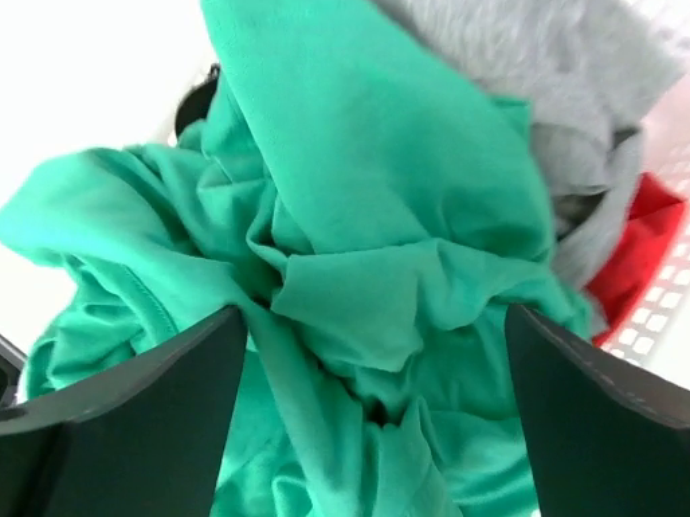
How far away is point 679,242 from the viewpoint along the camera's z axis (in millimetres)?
224

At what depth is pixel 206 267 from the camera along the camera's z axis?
16.6 centimetres

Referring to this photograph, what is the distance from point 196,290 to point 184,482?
2.62 inches

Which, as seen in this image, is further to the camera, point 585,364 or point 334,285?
point 334,285

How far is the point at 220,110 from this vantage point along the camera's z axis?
0.638ft

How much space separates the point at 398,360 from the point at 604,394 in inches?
3.20

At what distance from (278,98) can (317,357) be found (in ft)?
0.269

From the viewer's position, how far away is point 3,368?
0.413 m

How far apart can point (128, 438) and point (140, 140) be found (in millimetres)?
348

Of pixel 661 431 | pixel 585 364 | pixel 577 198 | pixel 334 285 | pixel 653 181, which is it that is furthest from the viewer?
pixel 653 181

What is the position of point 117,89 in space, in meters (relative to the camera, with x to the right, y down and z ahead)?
(-0.170, -0.127, 0.401)

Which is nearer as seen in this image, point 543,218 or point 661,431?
point 661,431

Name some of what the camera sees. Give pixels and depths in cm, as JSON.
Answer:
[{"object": "red garment", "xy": [638, 245], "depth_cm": 21.1}, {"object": "gray garment", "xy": [540, 36], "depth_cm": 18.3}]

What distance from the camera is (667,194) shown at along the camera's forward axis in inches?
8.42

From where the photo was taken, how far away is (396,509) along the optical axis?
0.522ft

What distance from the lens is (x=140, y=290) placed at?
18.3 cm

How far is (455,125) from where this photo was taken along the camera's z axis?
0.161m

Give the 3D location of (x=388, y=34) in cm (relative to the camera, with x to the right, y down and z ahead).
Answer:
(1.4, -7.3, 17.0)
